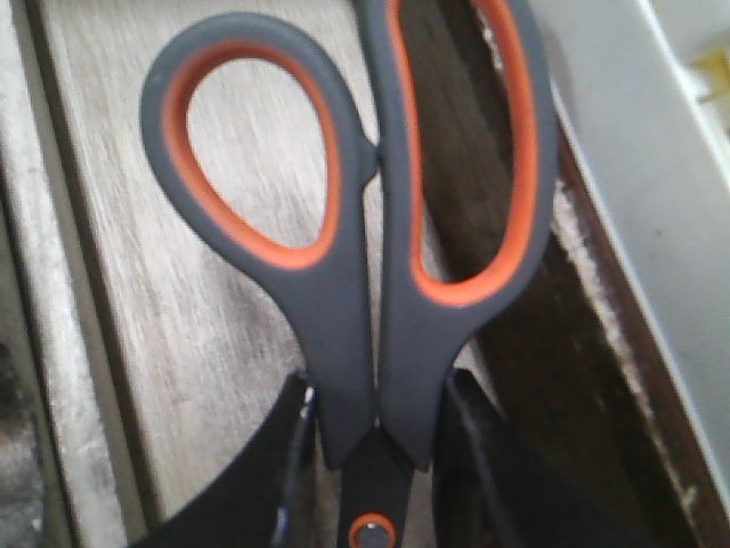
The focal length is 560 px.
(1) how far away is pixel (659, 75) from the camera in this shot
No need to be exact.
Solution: 10 cm
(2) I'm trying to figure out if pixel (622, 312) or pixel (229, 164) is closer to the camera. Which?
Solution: pixel (622, 312)
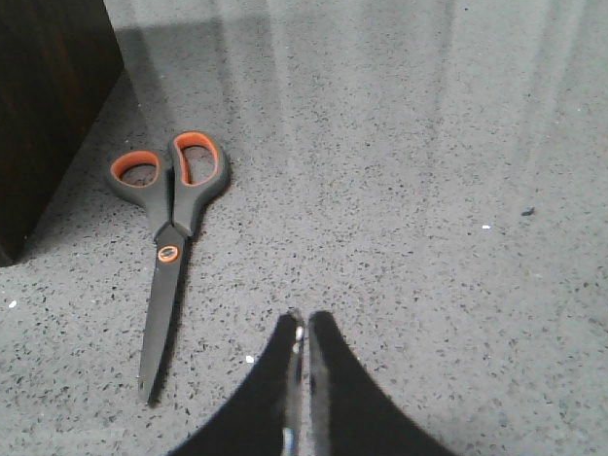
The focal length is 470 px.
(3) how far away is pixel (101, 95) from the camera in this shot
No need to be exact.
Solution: 40 cm
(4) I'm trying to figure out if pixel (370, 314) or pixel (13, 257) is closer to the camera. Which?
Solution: pixel (370, 314)
